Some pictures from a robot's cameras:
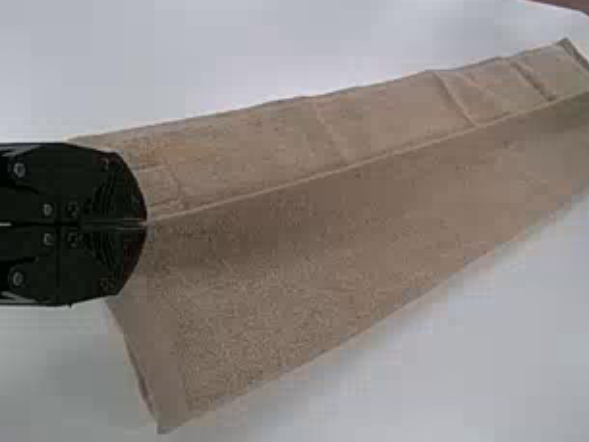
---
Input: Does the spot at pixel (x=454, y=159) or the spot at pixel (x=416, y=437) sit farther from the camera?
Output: spot at pixel (x=454, y=159)
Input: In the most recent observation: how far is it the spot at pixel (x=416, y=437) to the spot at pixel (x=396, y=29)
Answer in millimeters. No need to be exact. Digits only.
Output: 453
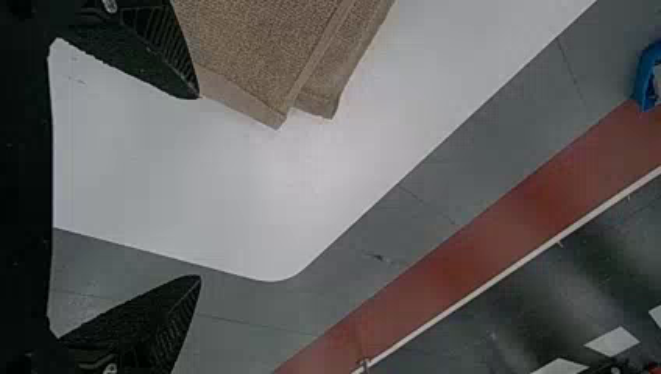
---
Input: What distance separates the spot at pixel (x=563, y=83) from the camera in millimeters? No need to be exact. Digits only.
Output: 1446
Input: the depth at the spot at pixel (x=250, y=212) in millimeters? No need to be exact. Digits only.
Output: 323
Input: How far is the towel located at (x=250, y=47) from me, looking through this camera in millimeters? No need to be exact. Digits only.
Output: 218
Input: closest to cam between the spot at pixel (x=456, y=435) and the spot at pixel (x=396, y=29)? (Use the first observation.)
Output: spot at pixel (x=456, y=435)
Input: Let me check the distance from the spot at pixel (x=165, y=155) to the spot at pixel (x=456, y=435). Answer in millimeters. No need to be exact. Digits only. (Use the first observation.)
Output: 278
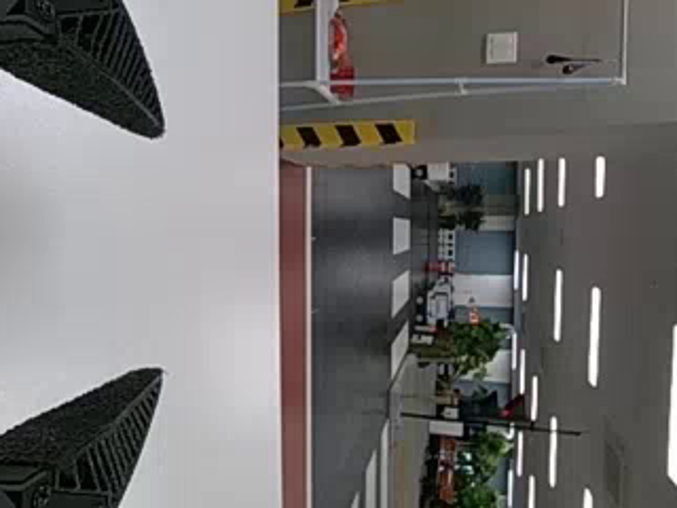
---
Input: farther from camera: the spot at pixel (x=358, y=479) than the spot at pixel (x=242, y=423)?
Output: Yep.
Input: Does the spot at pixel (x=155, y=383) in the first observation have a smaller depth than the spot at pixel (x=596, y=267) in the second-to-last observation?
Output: Yep.
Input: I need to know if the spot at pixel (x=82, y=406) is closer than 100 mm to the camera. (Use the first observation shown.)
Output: Nope.
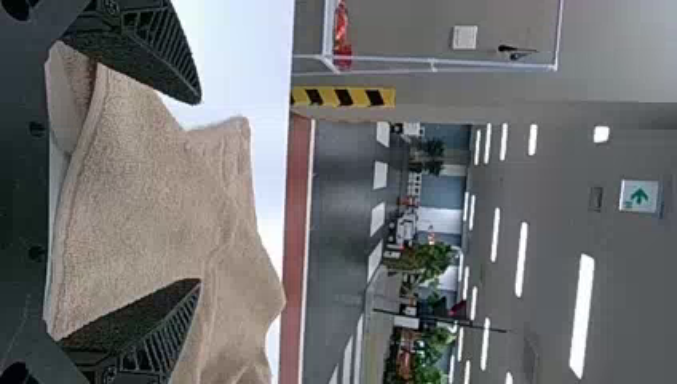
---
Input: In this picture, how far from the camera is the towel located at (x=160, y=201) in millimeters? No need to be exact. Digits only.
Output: 290
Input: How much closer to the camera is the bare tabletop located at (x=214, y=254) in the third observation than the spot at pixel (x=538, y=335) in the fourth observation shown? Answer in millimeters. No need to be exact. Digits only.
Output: 4366
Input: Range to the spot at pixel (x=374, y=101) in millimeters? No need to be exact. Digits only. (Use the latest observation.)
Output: 2061
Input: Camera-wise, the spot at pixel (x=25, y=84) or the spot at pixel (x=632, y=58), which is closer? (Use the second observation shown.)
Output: spot at pixel (x=25, y=84)
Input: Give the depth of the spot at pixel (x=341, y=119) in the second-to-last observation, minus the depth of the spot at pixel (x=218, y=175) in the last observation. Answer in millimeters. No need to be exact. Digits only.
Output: 1708
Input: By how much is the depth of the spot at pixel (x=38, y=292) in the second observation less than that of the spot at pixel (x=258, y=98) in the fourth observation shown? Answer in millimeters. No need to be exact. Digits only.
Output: 359
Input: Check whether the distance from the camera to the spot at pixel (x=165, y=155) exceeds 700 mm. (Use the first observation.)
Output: Nope.
